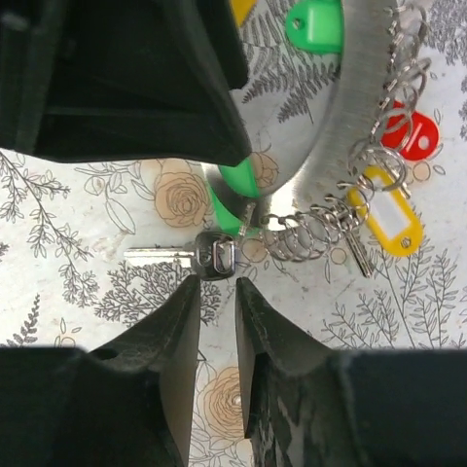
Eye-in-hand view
1. to line up with the yellow key at (394, 223), should the gripper go left or right?
A. left
B. right
B. right
2. Picture-wise, does getting the yellow key at (394, 223) to the green key at (314, 21) require moving it down or up?
A. down
B. up
B. up
3. If the gripper moves 20 millimeters straight forward, do its fingertips overshoot the position level with the yellow key at (394, 223)?
A. Yes
B. No
B. No
4. In the camera image, which side of the gripper is the green key at (314, 21) on: left or right?
A. left
B. right
B. right
